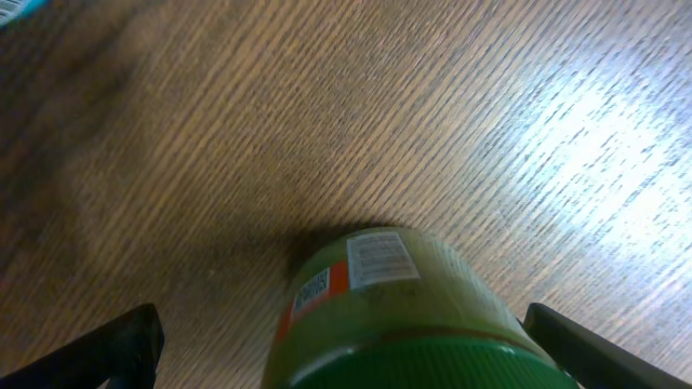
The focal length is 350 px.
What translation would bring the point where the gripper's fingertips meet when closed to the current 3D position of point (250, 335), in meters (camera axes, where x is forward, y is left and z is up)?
(0.030, 0.033, -0.016)

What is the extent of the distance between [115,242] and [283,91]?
75 millimetres

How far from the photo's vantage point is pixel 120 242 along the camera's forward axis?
11.6cm

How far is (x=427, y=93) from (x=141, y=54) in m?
0.087

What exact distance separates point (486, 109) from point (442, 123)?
14 millimetres

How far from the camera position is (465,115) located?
0.361 feet

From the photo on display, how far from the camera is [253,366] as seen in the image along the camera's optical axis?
127 mm

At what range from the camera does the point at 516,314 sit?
12.6 centimetres

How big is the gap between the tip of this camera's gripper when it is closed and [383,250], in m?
0.023

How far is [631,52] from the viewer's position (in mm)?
107

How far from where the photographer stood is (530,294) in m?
0.124

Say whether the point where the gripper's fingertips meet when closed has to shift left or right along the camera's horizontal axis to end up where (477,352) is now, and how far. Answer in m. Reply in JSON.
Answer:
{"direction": "right", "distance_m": 0.023}

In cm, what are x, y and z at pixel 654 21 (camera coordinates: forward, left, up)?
(10.6, -9.5, 5.2)

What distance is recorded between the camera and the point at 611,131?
0.112 meters

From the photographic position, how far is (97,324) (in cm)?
12.2

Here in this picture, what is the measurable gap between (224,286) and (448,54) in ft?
0.345

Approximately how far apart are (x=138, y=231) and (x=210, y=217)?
24 millimetres

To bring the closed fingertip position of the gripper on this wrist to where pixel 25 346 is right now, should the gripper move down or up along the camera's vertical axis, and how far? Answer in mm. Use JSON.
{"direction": "down", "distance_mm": 19}

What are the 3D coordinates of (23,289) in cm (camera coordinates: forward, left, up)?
(11.9, 10.9, -3.3)

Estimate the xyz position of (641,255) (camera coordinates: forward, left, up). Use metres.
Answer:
(0.122, -0.105, -0.022)

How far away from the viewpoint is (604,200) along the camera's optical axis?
0.117 metres

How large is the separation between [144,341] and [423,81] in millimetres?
105
